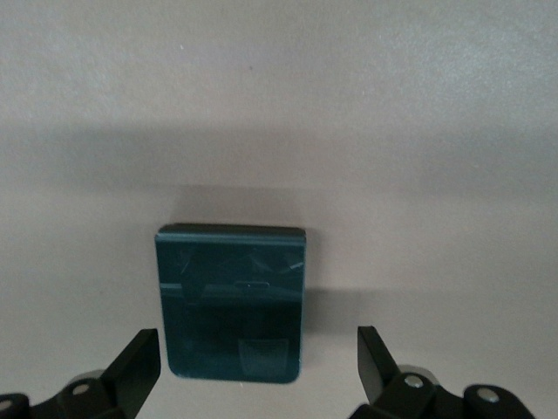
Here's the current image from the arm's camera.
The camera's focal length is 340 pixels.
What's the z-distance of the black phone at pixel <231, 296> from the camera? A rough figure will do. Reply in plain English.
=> The black phone at pixel <231, 296> is at a depth of 16 centimetres.
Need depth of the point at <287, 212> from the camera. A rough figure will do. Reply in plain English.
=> The distance from the camera to the point at <287, 212> is 17 centimetres.
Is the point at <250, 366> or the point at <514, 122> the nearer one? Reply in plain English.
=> Out of the point at <250, 366> and the point at <514, 122>, closest to the camera is the point at <514, 122>.
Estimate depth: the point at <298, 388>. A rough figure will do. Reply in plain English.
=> The camera's distance to the point at <298, 388> comes out to 19 centimetres.
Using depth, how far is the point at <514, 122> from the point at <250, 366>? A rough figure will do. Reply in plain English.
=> The real-world distance between the point at <514, 122> and the point at <250, 366> is approximately 17 centimetres.
